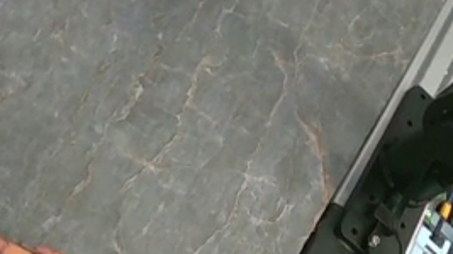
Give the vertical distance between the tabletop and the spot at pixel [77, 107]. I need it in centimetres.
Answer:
0.0cm.
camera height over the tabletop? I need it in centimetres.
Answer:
45.0cm.
